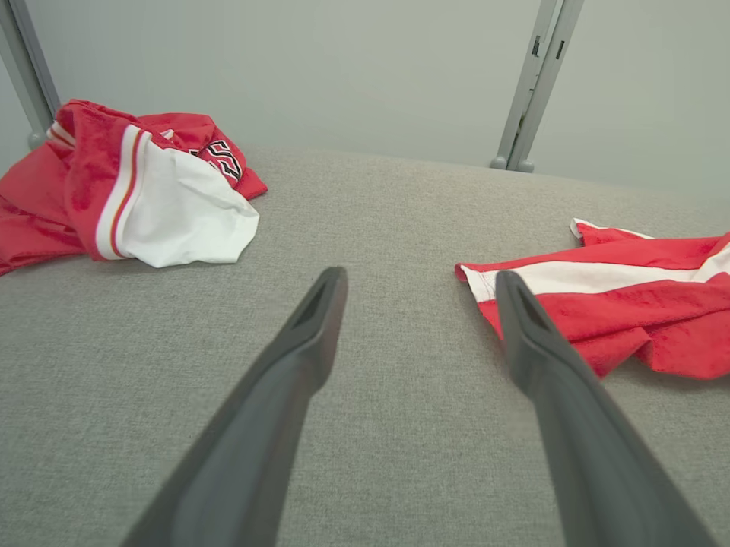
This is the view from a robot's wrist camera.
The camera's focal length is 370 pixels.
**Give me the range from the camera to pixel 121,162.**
around 29.5 cm

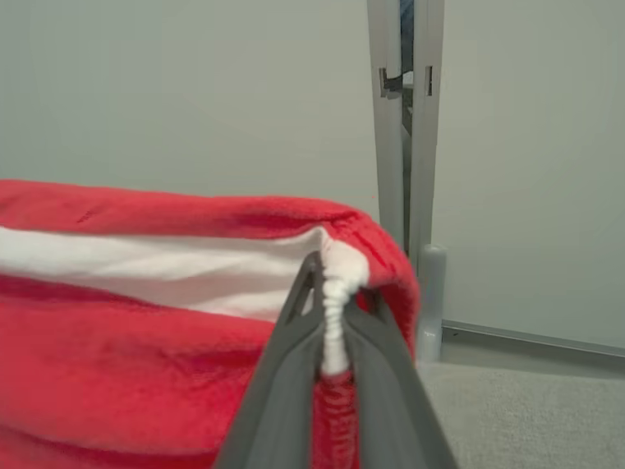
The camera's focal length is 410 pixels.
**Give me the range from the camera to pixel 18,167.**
around 67.3 cm

